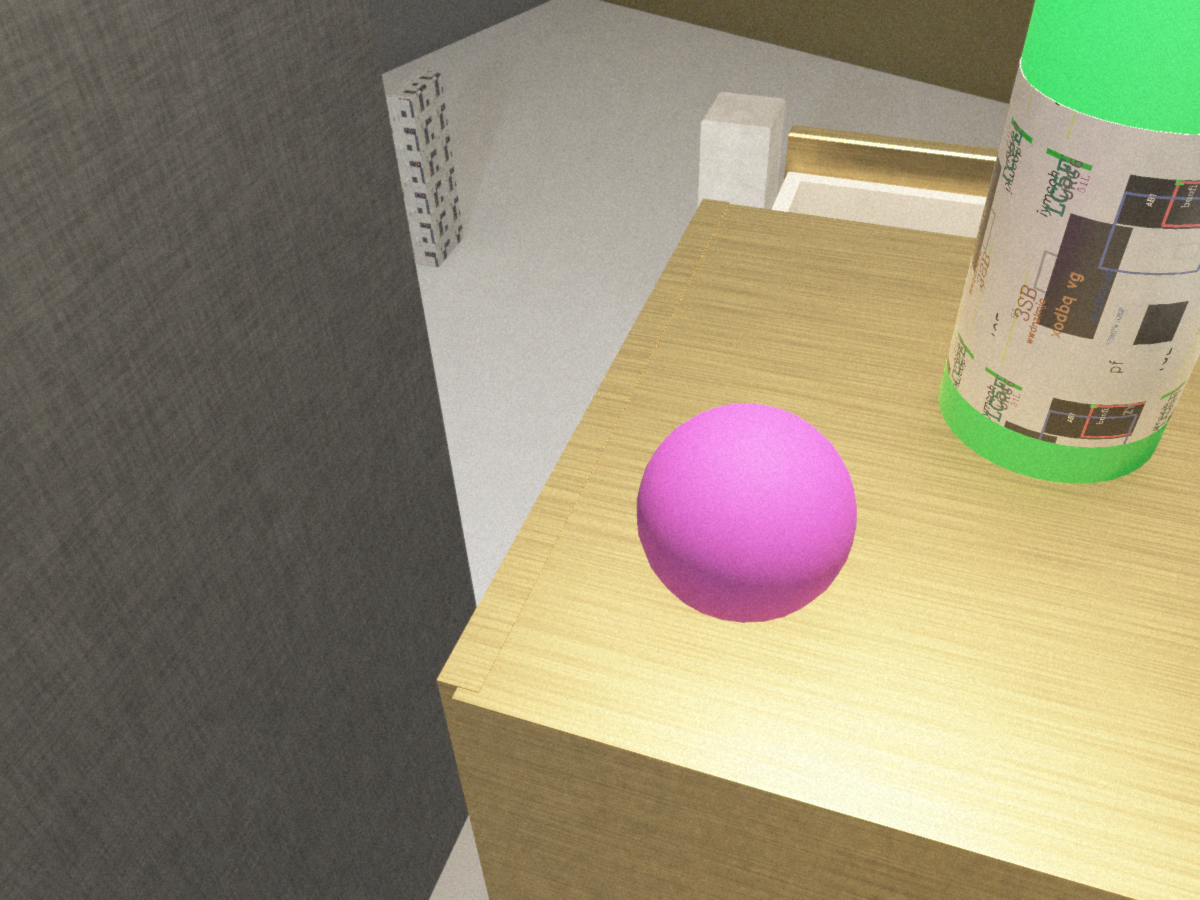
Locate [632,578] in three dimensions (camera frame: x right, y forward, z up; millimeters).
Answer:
(9, 287, -36)

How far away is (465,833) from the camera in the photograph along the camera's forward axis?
155.1 cm

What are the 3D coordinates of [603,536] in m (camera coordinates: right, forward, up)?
(0.001, 0.300, -0.025)

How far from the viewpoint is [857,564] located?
289 millimetres

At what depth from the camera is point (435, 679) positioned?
1.330m

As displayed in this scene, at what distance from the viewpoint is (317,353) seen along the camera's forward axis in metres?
0.906

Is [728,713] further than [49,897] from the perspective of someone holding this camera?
No

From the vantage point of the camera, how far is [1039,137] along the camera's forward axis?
0.846 feet

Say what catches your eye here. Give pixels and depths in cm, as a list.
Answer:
- ball (746, 513): 23.7 cm

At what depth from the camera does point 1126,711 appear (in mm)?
251

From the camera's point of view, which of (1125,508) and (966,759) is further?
(1125,508)

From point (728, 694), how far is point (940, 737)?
5.2 centimetres

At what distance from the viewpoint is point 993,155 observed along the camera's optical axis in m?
0.497

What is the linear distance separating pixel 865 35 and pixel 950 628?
3725 mm

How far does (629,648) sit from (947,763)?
0.083 m

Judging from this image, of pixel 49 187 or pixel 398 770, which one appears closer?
pixel 49 187

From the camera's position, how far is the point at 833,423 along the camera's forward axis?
1.094 feet

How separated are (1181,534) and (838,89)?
352.0 centimetres
